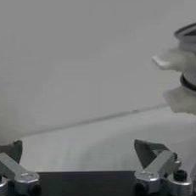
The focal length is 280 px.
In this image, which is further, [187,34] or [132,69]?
[132,69]

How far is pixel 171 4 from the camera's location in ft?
2.335

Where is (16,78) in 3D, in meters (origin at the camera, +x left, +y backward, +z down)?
(0.230, -0.765, -0.055)

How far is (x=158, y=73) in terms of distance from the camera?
76.1 centimetres

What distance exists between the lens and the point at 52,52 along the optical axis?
2.447 ft

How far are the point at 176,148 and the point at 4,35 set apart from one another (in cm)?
51.3

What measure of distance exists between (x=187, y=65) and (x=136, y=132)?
317mm

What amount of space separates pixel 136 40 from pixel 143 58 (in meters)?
0.051

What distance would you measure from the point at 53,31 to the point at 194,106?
0.462 meters

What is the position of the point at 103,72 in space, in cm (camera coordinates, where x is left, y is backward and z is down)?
(-1.4, -76.1, -7.0)

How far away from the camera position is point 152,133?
0.644 meters

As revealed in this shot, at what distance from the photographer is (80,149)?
645 mm

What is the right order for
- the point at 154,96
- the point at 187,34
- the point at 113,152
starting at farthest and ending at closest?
1. the point at 154,96
2. the point at 113,152
3. the point at 187,34

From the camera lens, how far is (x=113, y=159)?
563mm

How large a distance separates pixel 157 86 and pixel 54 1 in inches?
13.94

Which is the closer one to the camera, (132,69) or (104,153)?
(104,153)

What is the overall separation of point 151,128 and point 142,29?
255mm

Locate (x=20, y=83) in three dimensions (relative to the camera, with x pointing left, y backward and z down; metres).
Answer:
(0.219, -0.769, -0.041)

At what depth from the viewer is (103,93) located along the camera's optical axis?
0.777 metres

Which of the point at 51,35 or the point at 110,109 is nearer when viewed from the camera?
the point at 51,35

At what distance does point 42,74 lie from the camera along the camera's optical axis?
0.762 metres

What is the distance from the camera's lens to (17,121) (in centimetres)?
80.0

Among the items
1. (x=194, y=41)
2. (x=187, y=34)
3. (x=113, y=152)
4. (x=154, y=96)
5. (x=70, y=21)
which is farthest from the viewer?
(x=154, y=96)
